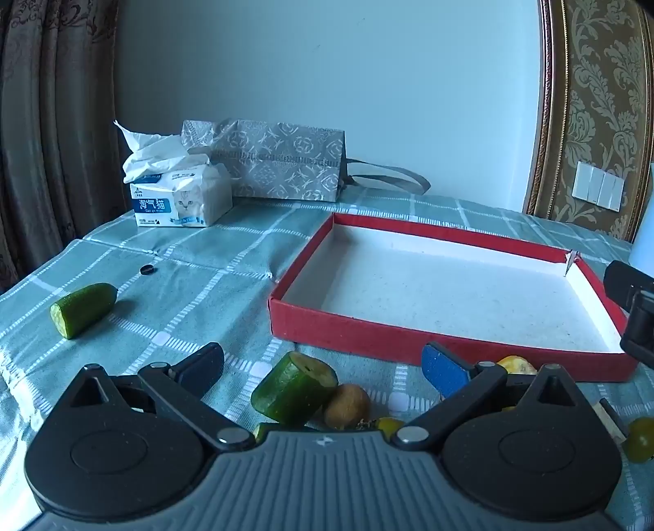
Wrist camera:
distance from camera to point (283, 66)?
65.1 cm, roughly.
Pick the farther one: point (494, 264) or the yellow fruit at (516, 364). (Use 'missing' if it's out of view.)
Farther: point (494, 264)
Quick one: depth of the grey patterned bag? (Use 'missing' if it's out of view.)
Maybe 47.5 cm.
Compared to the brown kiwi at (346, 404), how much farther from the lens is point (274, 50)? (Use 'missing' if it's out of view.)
About 49.1 cm.
